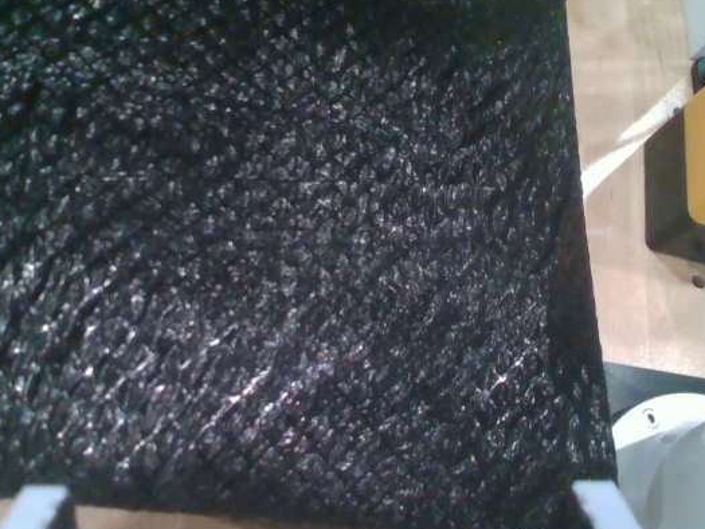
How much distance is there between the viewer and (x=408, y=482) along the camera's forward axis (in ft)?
0.805

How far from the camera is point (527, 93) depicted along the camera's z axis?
331 millimetres

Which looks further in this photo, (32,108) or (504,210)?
(504,210)

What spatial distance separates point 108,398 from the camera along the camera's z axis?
231 millimetres

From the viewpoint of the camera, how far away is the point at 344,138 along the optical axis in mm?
292

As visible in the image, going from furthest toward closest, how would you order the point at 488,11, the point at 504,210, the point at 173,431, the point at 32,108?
1. the point at 488,11
2. the point at 504,210
3. the point at 32,108
4. the point at 173,431

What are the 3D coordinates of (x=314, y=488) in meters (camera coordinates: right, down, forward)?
(-0.011, 0.065, 0.239)

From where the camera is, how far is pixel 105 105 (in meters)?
0.271

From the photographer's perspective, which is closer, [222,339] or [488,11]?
[222,339]

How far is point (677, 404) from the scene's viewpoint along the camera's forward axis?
37.0 cm

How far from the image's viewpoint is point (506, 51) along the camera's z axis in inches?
13.28

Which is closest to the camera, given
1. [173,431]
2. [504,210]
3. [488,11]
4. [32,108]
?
[173,431]

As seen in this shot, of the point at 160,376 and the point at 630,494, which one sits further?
the point at 630,494

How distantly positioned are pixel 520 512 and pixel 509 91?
16.3cm

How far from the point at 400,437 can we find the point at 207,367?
62 mm

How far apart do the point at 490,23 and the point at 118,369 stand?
20.8 cm

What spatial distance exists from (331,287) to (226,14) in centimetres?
11.3

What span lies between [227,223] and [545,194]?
0.123 meters

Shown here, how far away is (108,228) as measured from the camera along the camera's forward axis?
0.251 m

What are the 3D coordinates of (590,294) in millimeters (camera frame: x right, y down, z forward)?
(86, 11, 299)

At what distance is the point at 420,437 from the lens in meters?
0.251

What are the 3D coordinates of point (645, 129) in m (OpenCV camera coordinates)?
(0.157, -0.072, 0.447)

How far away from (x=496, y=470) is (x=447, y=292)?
0.060m
